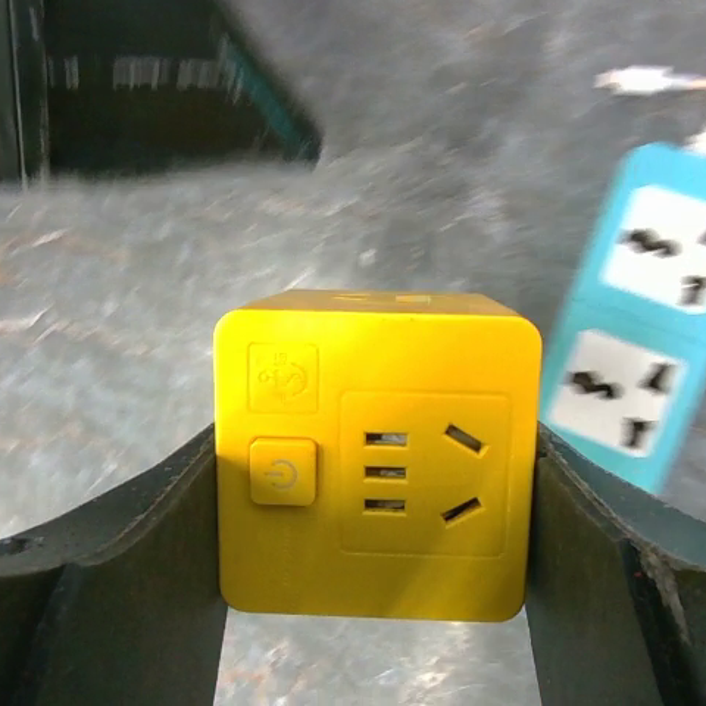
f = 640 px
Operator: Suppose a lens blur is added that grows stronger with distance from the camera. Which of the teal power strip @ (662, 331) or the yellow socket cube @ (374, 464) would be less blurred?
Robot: the yellow socket cube
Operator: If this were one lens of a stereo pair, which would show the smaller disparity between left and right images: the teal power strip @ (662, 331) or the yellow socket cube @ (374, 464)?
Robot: the teal power strip
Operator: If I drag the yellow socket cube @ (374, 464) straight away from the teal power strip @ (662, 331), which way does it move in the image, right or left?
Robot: left
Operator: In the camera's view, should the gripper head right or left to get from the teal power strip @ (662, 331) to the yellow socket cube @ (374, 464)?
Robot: left
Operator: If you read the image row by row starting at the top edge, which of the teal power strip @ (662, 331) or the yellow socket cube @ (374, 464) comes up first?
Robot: the teal power strip
